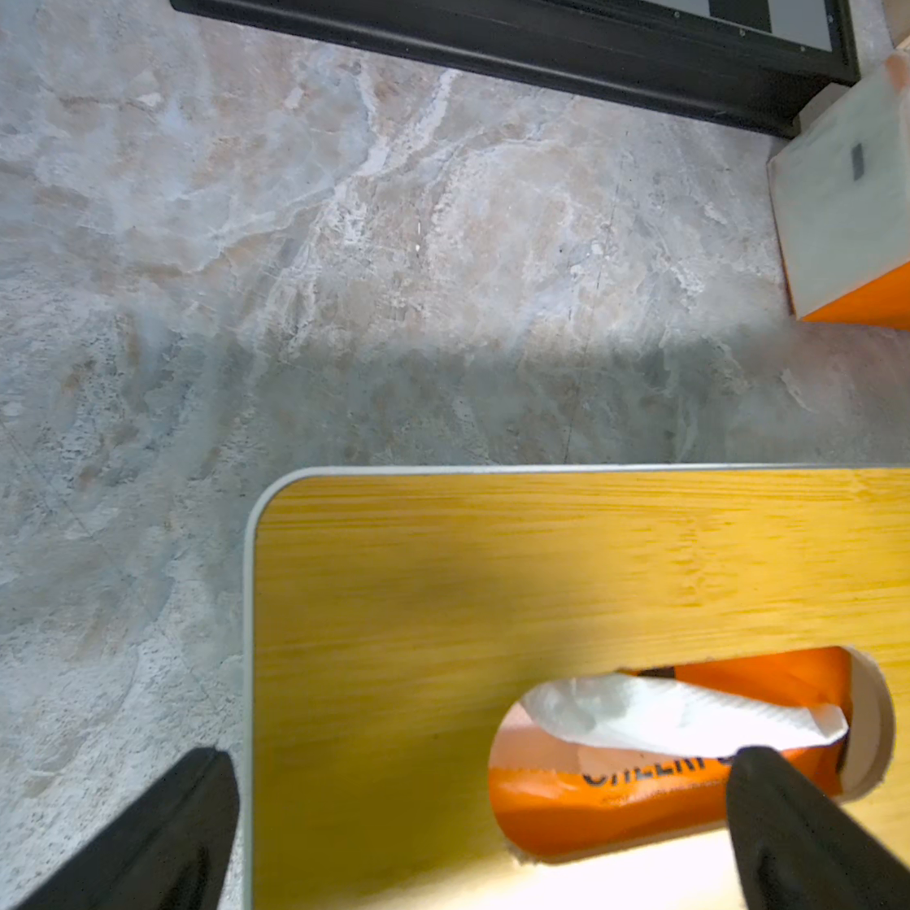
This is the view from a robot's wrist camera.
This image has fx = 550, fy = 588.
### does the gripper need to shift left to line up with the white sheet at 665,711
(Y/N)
N

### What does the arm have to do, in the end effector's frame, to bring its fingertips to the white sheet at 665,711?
right by 1.9 in, down by 1.2 in and forward by 1.5 in

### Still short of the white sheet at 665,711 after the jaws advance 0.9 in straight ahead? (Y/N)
Y

